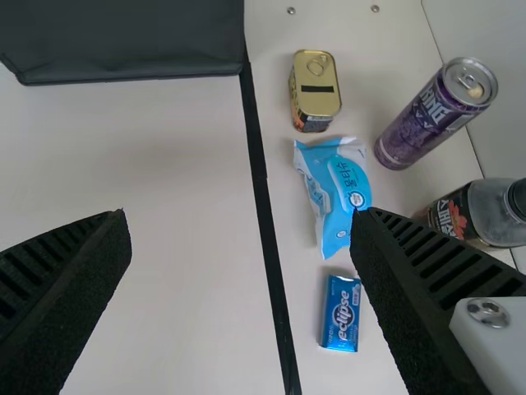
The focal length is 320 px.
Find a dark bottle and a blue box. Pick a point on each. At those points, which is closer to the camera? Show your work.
Dark bottle: pixel (468, 214), depth ≈ 30.2 cm
Blue box: pixel (341, 313), depth ≈ 35.2 cm
Depths: 30.2 < 35.2
Closer to the camera: dark bottle
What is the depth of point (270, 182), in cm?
41.0
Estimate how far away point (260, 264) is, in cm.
37.7
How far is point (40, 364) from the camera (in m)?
0.065
